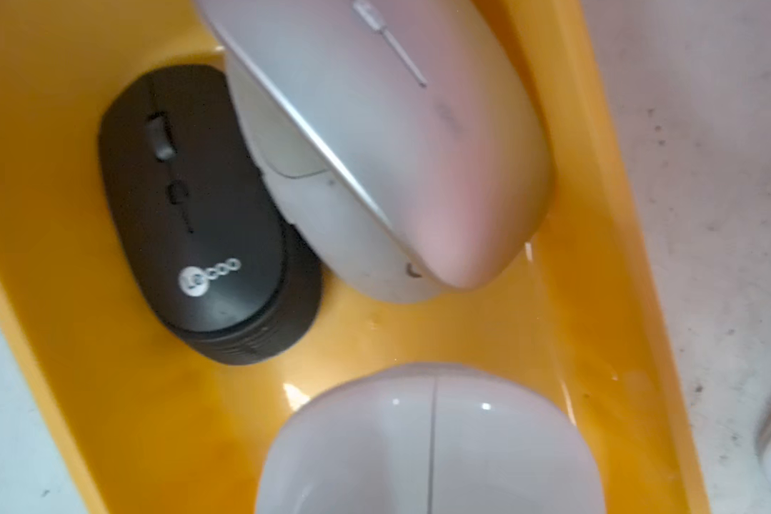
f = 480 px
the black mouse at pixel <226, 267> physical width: 5.5 cm.
